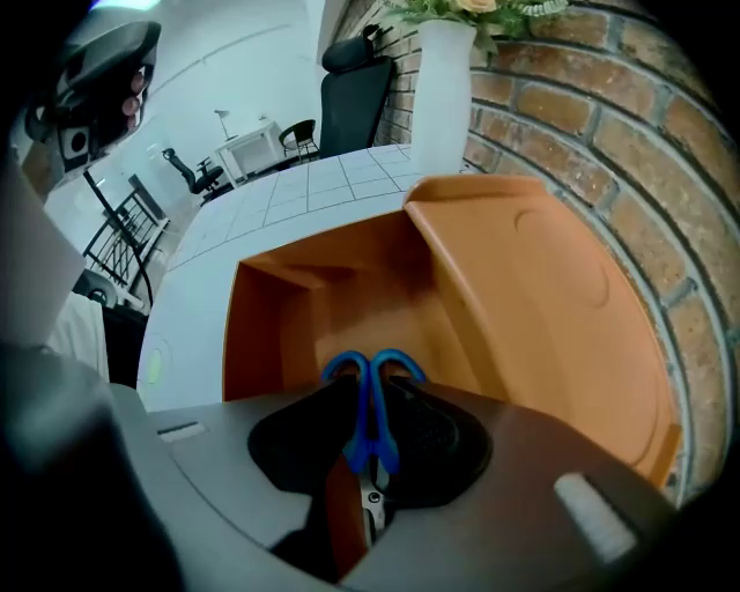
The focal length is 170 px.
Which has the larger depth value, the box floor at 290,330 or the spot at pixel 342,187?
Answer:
spot at pixel 342,187
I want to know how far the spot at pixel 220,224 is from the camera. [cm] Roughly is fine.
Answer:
23
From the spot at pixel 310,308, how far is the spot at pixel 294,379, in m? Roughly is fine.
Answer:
0.06
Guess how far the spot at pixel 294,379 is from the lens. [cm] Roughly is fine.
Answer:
12
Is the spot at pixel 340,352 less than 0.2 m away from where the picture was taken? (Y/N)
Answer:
Y
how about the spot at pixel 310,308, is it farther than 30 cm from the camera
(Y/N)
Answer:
N
